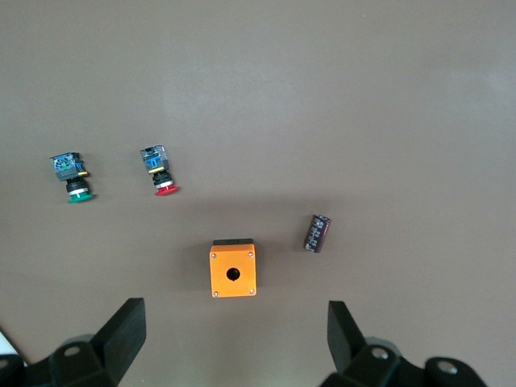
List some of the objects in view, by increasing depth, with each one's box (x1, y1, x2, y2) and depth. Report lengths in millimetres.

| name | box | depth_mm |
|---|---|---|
| orange box | [210, 239, 256, 298] | 508 |
| black cylindrical capacitor | [305, 215, 331, 253] | 539 |

